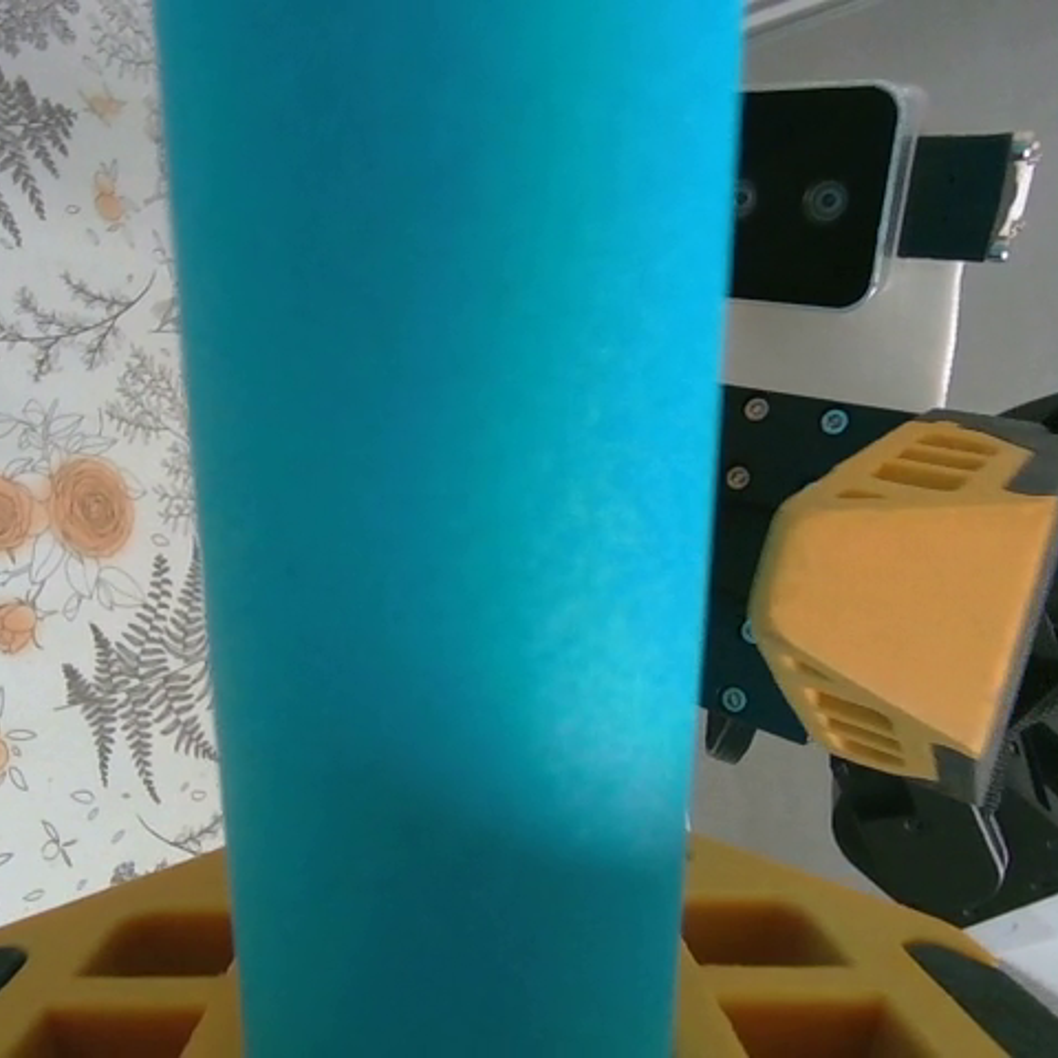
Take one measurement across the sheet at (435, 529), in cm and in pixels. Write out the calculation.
Actual size ≈ 2.9 cm
Edge pixels: (199, 529), (710, 529)
Size in pixels = 710 − 199 = 511 px
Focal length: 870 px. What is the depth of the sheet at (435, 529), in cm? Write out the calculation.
Distance from the camera = focal length × actual size ÷ size in pixels = 870 × 2.9 ÷ 511 = 4.9 cm
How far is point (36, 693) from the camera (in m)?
0.304
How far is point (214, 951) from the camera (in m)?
0.071
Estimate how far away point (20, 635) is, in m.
0.302
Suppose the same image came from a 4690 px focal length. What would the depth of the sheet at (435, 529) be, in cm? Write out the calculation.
Distance from the camera = focal length × actual size ÷ size in pixels = 4690 × 2.9 ÷ 511 = 26.6 cm
